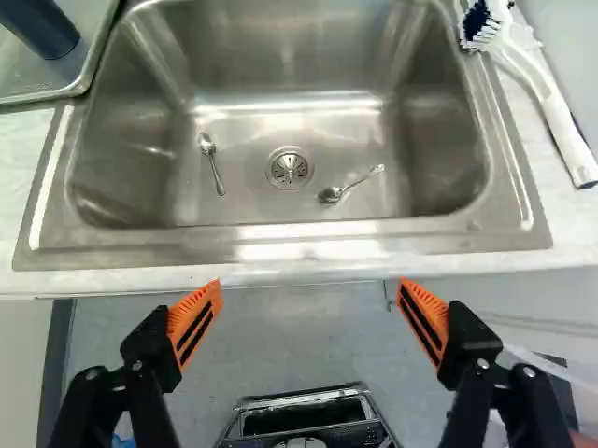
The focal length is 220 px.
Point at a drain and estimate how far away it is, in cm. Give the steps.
Pixel: (290, 170)
Opposite edges: (266, 168), (310, 168)
Apparent size = 310 - 266 = 44 px
Real size ~ 10.1 cm
Distance = focal length * real size / apparent size = 220 * 10.1 / 44 = 50.5 cm
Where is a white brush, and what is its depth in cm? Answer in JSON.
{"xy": [487, 22], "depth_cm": 28.7}
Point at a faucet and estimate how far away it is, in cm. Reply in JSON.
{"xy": [208, 147], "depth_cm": 50.7}
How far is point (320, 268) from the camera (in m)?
0.25
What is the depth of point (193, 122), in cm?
50.9
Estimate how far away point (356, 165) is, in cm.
51.4
